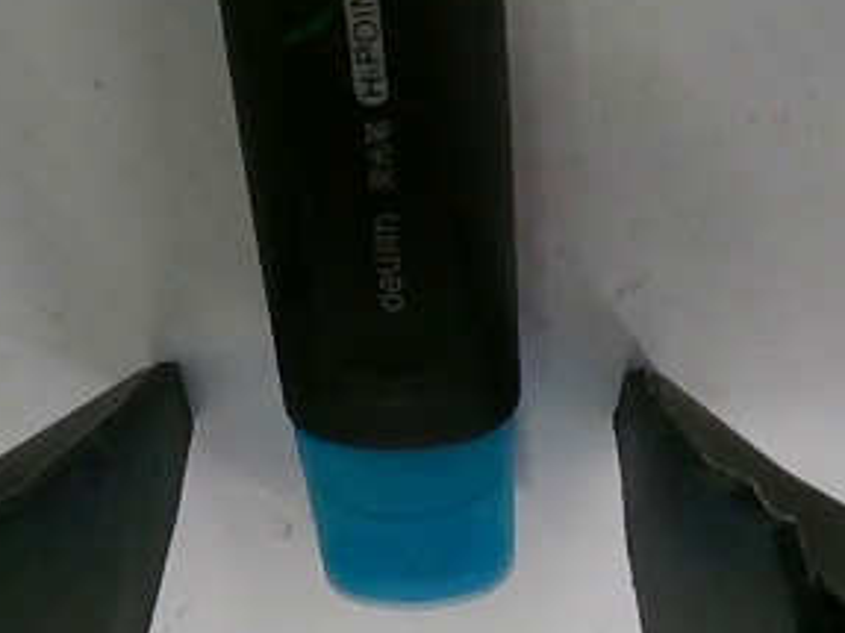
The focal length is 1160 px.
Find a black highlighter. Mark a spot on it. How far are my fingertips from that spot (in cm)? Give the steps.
Where the fingertips would meet: at (399, 387), depth ≈ 14.9 cm
Black highlighter: at (360, 92), depth ≈ 10.3 cm
Ahead = object depth − fingertip depth = 10.3 − 14.9 = -4.6 cm
Right of the fingertips ≈ -0.2 cm
Down from the fingertips ≈ -3.1 cm
Straight-line distance = √(ahead² + right² + down²) = √((-4.6)² + (-0.2)² + (-3.1)²) = 5.6 cm
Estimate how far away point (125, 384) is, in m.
0.134
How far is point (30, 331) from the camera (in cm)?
14.3
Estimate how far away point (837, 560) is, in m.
0.084
